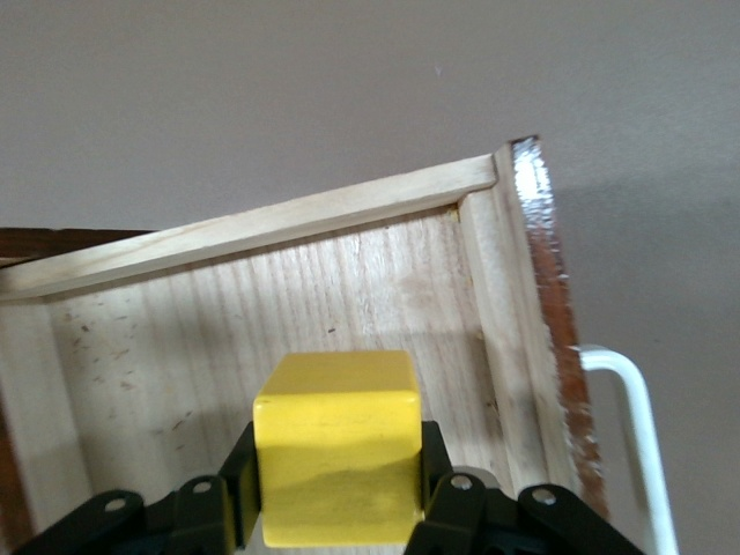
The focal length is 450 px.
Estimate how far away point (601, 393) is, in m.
0.298
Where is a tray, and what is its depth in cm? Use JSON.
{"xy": [289, 306], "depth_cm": 20.7}
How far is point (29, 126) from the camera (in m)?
0.352
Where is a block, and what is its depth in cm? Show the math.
Location: (338, 445)
Edge pixels: (257, 451), (421, 447)
Apparent size = √((421 - 257)² + (451 - 447)²) = 164 px
Real size ≈ 5.1 cm
Distance from the camera = focal length × real size / apparent size = 450 × 5.1 / 164 = 14.0 cm
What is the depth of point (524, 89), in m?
0.288
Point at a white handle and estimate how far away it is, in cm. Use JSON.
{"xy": [636, 429], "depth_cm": 17.6}
